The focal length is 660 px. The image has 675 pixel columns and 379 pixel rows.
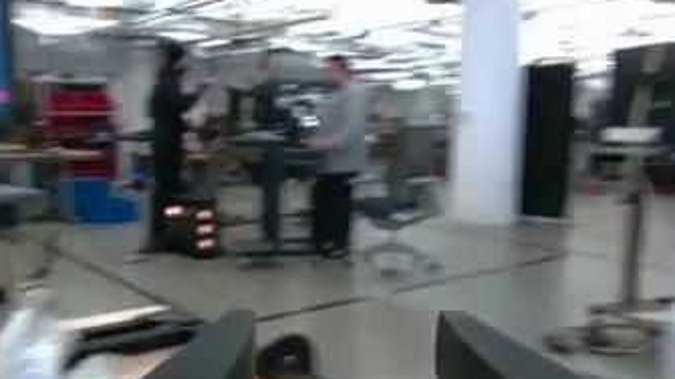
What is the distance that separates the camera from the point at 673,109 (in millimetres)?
3327

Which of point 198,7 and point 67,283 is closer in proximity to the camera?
point 67,283

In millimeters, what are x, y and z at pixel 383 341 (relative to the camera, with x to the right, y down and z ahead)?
(242, 815, 3493)

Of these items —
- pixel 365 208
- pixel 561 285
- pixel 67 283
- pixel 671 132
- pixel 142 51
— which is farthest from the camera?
pixel 142 51

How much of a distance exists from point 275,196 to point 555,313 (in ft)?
7.277

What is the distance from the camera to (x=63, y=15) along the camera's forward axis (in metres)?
5.528

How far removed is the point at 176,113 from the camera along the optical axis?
534.1cm

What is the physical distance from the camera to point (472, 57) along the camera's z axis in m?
6.297

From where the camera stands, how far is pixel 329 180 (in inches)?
201.50

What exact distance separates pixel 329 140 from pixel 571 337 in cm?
232.3

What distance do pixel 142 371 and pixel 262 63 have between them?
5380mm

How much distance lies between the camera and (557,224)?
6.700m

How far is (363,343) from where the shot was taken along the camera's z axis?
3449 millimetres

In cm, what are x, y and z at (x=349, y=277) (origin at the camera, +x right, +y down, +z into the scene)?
(7.9, 64.5, 480.2)

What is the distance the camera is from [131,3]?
569.8 centimetres

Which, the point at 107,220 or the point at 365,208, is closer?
the point at 365,208

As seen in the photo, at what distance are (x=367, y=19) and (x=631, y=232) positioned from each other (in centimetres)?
327.5

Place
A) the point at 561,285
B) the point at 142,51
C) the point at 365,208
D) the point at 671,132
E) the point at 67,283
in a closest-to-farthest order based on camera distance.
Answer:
the point at 671,132, the point at 67,283, the point at 561,285, the point at 365,208, the point at 142,51

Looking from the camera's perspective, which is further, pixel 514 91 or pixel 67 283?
pixel 514 91

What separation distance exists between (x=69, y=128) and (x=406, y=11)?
323.0cm

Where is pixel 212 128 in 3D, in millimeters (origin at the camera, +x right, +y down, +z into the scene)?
(-1061, -516, 5475)

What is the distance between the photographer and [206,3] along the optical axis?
5837mm

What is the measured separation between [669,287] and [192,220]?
133.11 inches
